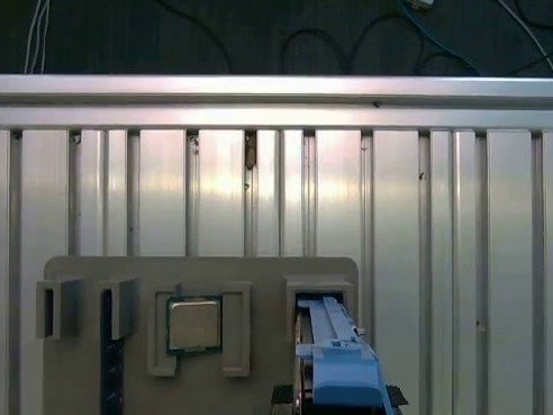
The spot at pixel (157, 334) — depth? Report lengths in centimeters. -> 28.5 cm
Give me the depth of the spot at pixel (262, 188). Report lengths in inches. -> 12.1 in
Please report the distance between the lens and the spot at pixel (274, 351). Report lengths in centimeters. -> 28.9 cm
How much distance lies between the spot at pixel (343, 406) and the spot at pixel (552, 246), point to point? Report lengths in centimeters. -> 25.5 cm
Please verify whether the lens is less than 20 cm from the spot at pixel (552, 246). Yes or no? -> No
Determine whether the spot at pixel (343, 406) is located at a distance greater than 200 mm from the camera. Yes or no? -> No
